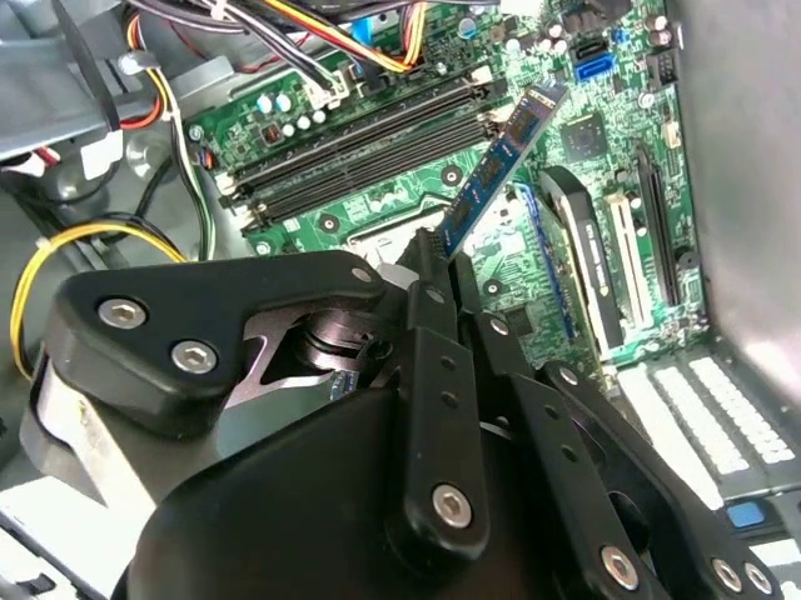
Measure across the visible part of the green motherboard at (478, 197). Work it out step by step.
True size ≈ 24.7 cm
Edges: (241, 227), (686, 171)
Size in pixels = √((686 - 241)² + (227 - 171)²) = 449 px
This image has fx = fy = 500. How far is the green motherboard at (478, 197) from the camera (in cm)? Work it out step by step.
Depth = focal length · true size / size in pixels = 500 · 24.7 / 449 = 27.5 cm
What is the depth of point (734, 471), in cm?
24.4
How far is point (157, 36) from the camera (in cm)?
25.3
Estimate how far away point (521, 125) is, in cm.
15.5
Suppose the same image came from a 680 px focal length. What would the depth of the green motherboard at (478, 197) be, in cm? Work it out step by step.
Depth = focal length · true size / size in pixels = 680 · 24.7 / 449 = 37.4 cm
